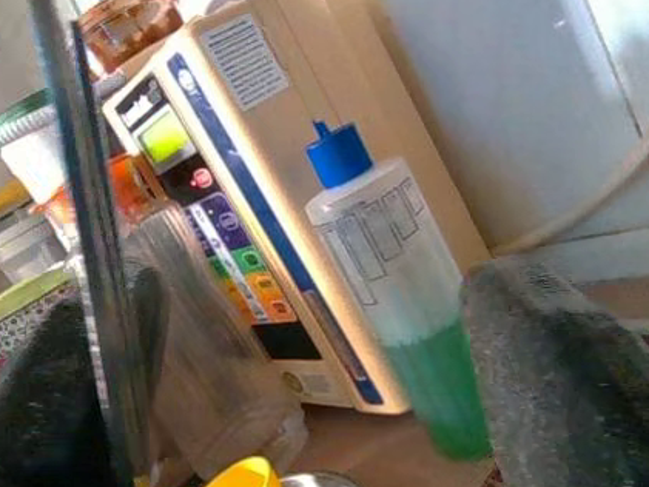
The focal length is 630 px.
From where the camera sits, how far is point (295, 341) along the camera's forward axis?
0.422 m

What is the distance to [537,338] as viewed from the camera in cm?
7.8

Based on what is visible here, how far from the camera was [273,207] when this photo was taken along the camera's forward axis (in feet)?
1.189

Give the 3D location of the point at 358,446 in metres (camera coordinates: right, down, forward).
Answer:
(0.022, 0.135, 0.413)

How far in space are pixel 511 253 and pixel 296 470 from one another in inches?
9.01

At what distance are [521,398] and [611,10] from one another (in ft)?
1.174

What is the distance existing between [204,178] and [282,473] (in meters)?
0.214

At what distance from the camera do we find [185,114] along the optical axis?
1.219 ft

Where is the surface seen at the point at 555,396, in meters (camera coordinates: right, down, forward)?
(0.026, 0.017, 0.072)

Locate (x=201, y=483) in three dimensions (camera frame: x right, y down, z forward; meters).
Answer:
(-0.096, 0.185, 0.466)

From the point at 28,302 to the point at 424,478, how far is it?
0.969 ft

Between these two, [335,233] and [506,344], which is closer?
[506,344]

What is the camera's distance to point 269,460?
43.3cm

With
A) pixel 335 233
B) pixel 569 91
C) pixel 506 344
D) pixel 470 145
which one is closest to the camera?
pixel 506 344

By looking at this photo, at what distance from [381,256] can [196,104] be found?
5.60 inches

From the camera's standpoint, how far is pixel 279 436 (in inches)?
17.30

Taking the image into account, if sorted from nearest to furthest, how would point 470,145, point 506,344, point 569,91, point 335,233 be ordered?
point 506,344 → point 335,233 → point 569,91 → point 470,145

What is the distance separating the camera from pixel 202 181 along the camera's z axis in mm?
397

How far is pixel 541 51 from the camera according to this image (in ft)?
1.333

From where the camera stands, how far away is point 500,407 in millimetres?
84

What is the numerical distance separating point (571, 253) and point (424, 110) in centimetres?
15.1

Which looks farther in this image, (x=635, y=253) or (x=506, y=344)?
(x=635, y=253)

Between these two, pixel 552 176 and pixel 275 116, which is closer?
pixel 275 116
